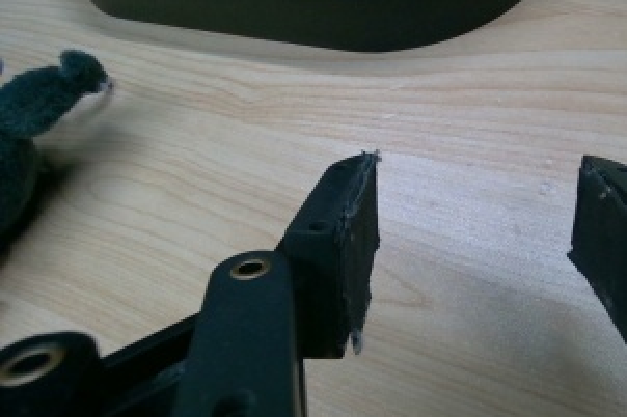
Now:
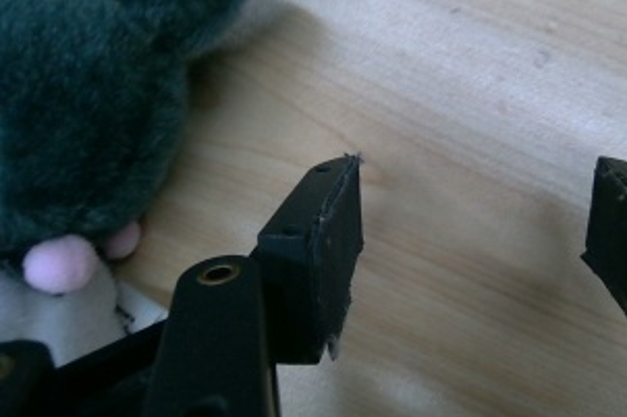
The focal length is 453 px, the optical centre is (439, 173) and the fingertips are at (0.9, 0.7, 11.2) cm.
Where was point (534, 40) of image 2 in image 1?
[536, 175]
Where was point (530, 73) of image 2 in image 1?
[536, 200]
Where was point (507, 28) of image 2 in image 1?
[513, 170]
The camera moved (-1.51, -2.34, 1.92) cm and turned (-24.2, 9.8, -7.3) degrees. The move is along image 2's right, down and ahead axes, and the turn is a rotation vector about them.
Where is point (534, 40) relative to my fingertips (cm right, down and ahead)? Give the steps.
In image 1: (536, 175)
Lens distortion: small
Without the rotation = (536, 175) rotated by (24.2, -9.8, 7.3) degrees = (473, -17)
Shift in x = 473 - 534 = -61 px
Pixels from centre = 473 - 439 = 34 px
Depth = (focal length * move right - pixels from centre * move ahead) / shift = (453 * (-1.51) - 34 * 1.92) / (-61) = (-684.03 - 65.28) / (-61) = -749.31 / (-61) = 12.3 cm
Right of the camera = (x - centre x) * depth / focal length = (534 - 439) * 12.3 / 453 = 2.6 cm
Down from the camera = (y - centre y) * depth / focal length = (40 - 173) * 12.3 / 453 = -3.6 cm
Offset = (right, down, depth) - fingertips = (2.6, -3.6, 12.3) - (0.9, 0.7, 11.2) = (1.7, -4.3, 1.1) cm
Is that point where the fingertips would close? no
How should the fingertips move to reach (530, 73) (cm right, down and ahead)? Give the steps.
In image 1: (536, 200)
Lens distortion: small
Without the rotation = (536, 200) rotated by (24.2, -9.8, 7.3) degrees = (468, 11)
Shift in x = 468 - 530 = -62 px
Pixels from centre = 468 - 439 = 29 px
Depth = (focal length * move right - pixels from centre * move ahead) / shift = (453 * (-1.51) - 29 * 1.92) / (-62) = (-684.03 - 55.68) / (-62) = -739.71 / (-62) = 11.9 cm
Right of the camera = (x - centre x) * depth / focal length = (530 - 439) * 11.9 / 453 = 2.4 cm
Down from the camera = (y - centre y) * depth / focal length = (73 - 173) * 11.9 / 453 = -2.6 cm
Offset = (right, down, depth) - fingertips = (2.4, -2.6, 11.9) - (0.9, 0.7, 11.2) = (1.5, -3.3, 0.7) cm
Is that point where the fingertips would close? no
